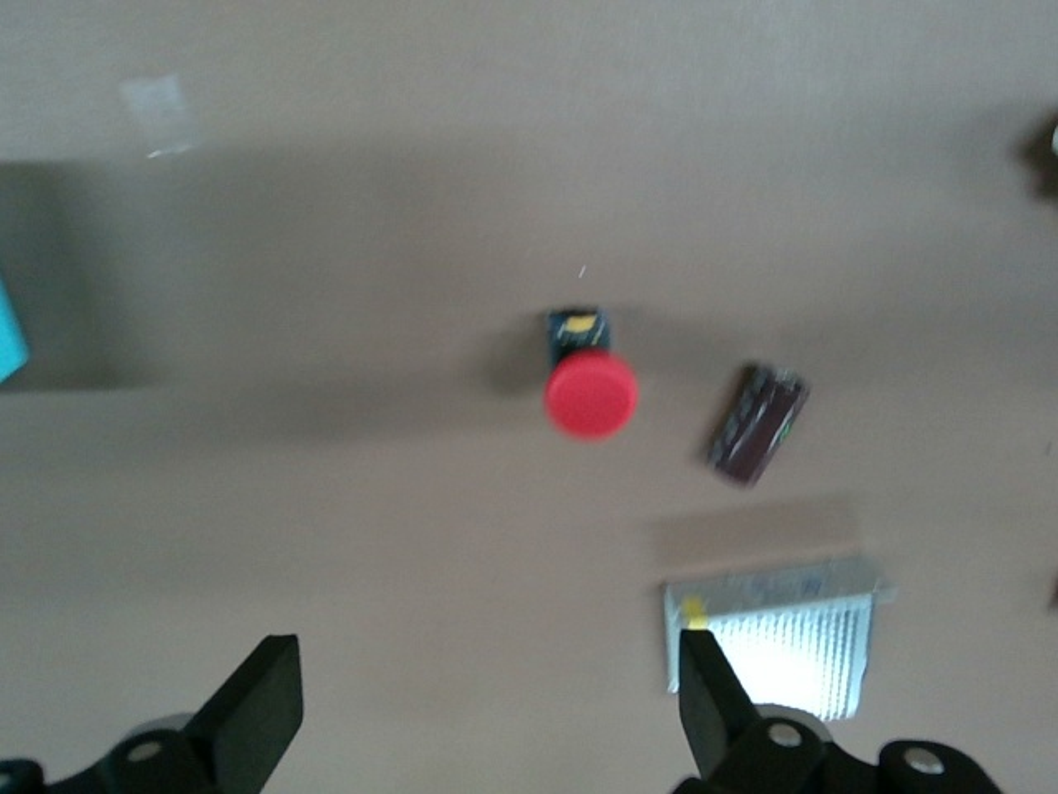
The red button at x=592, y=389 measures 4 centimetres across.
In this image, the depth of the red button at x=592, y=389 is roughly 26 centimetres.
